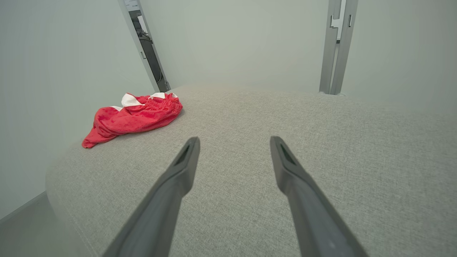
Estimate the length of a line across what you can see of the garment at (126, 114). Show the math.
Physical size ≈ 20.2 cm
Edges: (93, 124), (179, 100)
Size in the image = √((179 − 93)² + (124 − 100)²) = 89 px
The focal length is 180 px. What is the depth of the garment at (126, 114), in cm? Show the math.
Depth = focal length × physical size ÷ size in the image = 180 × 20.2 ÷ 89 = 40.9 cm
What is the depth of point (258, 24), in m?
0.704
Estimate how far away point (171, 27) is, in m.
0.967
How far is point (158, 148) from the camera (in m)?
0.331
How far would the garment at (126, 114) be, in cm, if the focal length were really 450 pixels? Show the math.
Depth = focal length × physical size ÷ size in the image = 450 × 20.2 ÷ 89 = 102.1 cm
